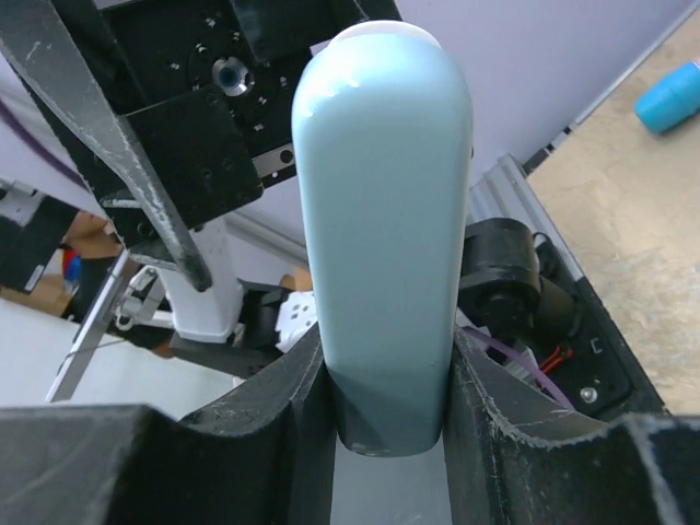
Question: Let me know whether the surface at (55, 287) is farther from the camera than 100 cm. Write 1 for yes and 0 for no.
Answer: 1

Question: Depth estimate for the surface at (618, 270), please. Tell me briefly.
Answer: Estimated at 42.5 cm.

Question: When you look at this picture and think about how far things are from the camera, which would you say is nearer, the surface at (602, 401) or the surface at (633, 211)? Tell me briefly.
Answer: Pretty sure it's the surface at (602, 401).

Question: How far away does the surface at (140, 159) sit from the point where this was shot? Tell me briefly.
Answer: Around 14.6 cm.

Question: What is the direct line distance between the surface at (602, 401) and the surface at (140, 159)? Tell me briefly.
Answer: Somewhere around 38.4 cm.

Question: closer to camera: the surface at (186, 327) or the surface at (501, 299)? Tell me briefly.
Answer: Looks like the surface at (501, 299).

